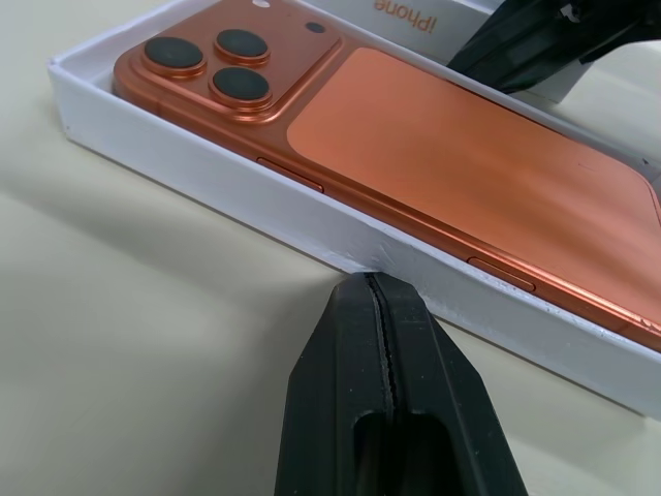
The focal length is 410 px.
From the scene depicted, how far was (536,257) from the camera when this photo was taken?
9.2 centimetres

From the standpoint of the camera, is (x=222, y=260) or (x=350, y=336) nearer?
(x=350, y=336)

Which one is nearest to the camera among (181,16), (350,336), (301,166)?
(350,336)

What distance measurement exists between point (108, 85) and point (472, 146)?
9.9 cm

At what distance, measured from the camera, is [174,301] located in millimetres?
94

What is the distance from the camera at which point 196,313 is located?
0.093 m

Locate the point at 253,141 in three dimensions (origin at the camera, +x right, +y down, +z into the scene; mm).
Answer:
(-18, -25, 93)

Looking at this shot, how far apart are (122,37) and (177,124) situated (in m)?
0.033

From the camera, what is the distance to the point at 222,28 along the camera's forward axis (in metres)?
0.116

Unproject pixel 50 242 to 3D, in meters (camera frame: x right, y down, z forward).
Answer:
(-0.066, -0.002, 0.095)

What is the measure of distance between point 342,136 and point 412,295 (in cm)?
4.4

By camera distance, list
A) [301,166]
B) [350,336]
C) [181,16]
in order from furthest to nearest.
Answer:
[181,16] > [301,166] > [350,336]

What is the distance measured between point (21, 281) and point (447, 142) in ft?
0.360

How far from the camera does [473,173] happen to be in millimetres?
105

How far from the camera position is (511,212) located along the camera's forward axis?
0.099 m

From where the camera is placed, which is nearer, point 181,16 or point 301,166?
point 301,166

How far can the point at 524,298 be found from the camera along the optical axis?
8.8 centimetres

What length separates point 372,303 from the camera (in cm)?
7.6

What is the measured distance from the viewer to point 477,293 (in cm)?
9.2

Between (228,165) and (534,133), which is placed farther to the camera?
(534,133)

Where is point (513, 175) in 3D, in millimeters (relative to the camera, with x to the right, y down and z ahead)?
(50, -20, 110)

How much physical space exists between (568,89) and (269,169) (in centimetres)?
17.8

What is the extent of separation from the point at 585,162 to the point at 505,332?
0.069m
